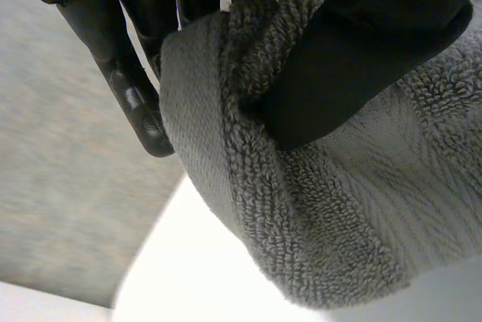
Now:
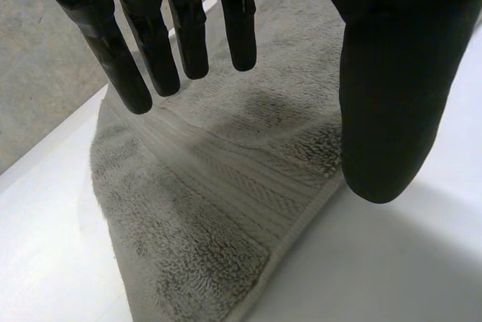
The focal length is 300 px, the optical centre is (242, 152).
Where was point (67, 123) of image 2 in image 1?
[172, 212]
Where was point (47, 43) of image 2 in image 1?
[132, 137]
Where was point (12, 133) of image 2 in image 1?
[122, 235]
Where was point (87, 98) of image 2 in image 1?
[180, 177]
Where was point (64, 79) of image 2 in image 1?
[155, 166]
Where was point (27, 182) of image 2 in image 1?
[166, 301]
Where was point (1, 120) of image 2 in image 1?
[111, 227]
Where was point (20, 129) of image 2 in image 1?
[129, 229]
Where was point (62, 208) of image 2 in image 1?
out of view
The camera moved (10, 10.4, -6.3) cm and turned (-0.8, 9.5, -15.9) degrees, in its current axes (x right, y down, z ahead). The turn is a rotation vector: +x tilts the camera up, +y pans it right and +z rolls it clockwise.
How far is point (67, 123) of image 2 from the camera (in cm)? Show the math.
Same point in image 1: (172, 212)
Lens distortion: small
Without the rotation = (172, 212) rotated by (0.8, -9.5, 15.9) degrees = (103, 181)
Shift in y = 181 − 123 = 58 px
Pixels from centre = 181 − 152 = 29 px
Depth = (focal length × move down − pixels from centre × move ahead) ÷ shift = (300 × 10.4 − 29 × (-6.3)) ÷ 58 = (3120 − (-182.7)) ÷ 58 = 3302.7 ÷ 58 = 56.9 cm
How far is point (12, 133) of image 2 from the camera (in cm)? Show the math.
Same point in image 1: (122, 235)
Lens distortion: small
Without the rotation = (122, 235) rotated by (0.8, -9.5, 15.9) degrees = (41, 192)
Shift in y = 192 − 133 = 59 px
Pixels from centre = 192 − 152 = 40 px
Depth = (focal length × move down − pixels from centre × move ahead) ÷ shift = (300 × 10.4 − 40 × (-6.3)) ÷ 59 = (3120 − (-252)) ÷ 59 = 3372 ÷ 59 = 57.2 cm
